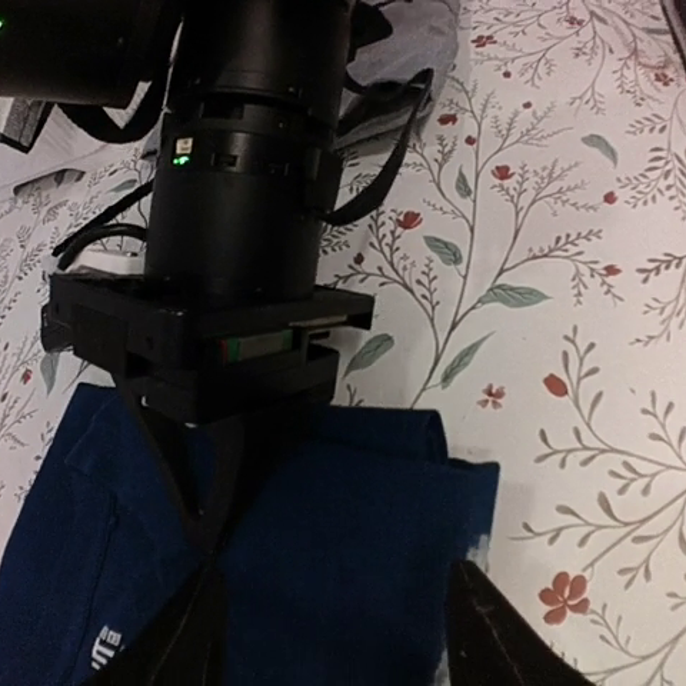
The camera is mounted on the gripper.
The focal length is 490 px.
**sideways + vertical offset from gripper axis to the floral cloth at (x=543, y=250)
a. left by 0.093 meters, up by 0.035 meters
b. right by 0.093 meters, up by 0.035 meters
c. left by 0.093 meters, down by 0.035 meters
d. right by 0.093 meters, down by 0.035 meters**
b. right by 0.093 meters, up by 0.035 meters

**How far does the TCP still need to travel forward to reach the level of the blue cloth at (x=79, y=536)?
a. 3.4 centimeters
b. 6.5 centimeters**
b. 6.5 centimeters

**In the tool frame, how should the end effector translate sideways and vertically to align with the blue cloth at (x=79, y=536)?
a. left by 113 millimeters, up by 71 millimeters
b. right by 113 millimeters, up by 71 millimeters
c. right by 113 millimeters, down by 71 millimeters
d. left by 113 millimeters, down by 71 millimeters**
d. left by 113 millimeters, down by 71 millimeters

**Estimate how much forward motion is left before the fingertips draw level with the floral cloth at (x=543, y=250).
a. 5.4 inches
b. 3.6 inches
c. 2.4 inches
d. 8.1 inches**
a. 5.4 inches

